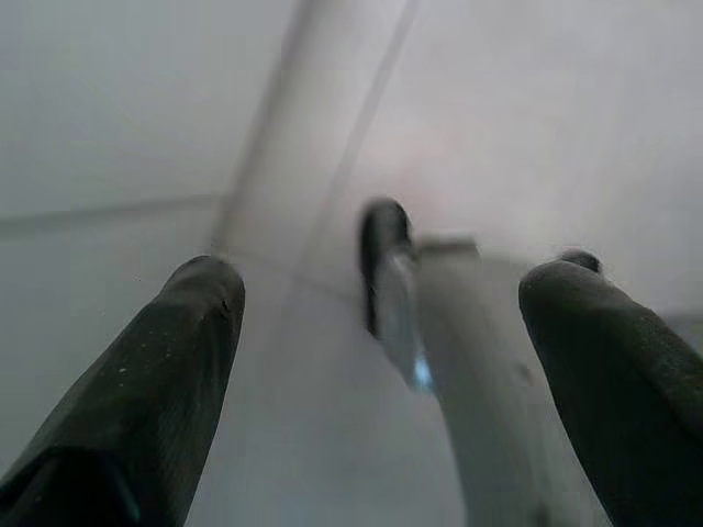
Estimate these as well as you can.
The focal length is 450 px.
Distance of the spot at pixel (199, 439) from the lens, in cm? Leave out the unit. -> 7.1
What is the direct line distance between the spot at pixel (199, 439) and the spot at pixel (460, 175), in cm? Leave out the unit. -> 56.9
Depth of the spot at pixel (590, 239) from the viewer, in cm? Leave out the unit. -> 61.2
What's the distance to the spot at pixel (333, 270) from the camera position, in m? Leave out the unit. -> 0.622
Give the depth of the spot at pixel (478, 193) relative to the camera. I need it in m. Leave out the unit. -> 0.600
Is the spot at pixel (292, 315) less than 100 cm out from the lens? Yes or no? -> Yes.
